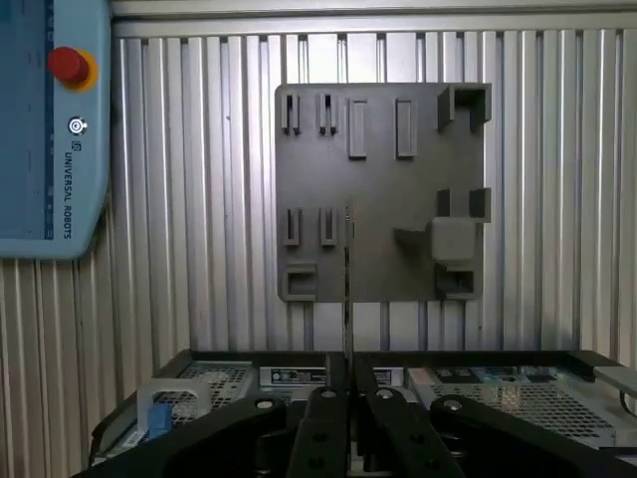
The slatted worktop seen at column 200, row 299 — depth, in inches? That's 15.8 in.
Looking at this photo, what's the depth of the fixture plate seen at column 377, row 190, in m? The fixture plate seen at column 377, row 190 sits about 0.390 m away.
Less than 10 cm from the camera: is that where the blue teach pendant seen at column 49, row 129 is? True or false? False.
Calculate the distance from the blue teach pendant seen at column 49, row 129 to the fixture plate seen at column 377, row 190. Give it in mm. Around 315 mm.
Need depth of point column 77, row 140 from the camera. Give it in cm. Depth: 35.5 cm.
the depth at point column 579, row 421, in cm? About 27.7 cm from the camera.
